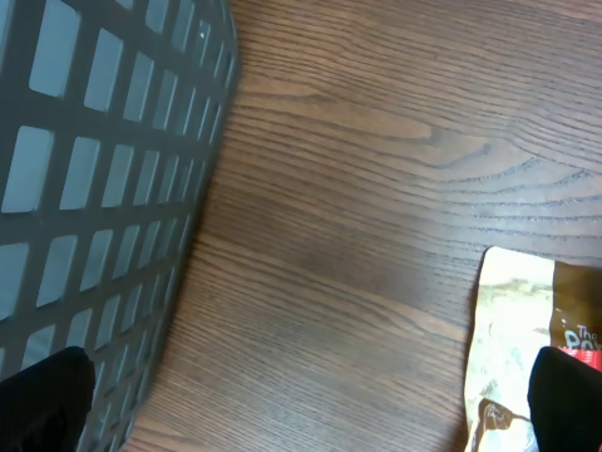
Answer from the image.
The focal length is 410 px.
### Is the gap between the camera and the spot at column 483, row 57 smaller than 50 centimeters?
Yes

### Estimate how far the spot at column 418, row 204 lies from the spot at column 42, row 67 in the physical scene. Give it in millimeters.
~228 millimeters

